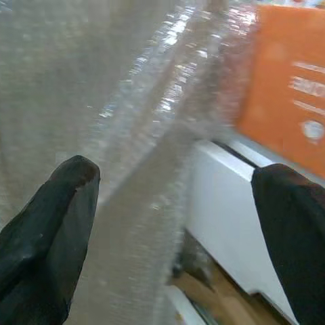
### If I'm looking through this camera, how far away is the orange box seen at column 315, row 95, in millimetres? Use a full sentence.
In camera coordinates, the orange box seen at column 315, row 95 has a depth of 236 mm.

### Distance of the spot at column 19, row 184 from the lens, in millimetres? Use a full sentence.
The camera is separated from the spot at column 19, row 184 by 250 mm.

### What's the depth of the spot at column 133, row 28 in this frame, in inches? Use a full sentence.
Seen from the camera, the spot at column 133, row 28 lies at a depth of 9.1 in.

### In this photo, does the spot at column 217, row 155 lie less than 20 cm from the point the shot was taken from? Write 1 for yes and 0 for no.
0

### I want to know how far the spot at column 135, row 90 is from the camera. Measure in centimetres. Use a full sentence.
The z-distance from the camera to the spot at column 135, row 90 is 25.1 cm.

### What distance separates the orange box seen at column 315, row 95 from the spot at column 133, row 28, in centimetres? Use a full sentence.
From the orange box seen at column 315, row 95 to the spot at column 133, row 28 it is 16.7 cm.

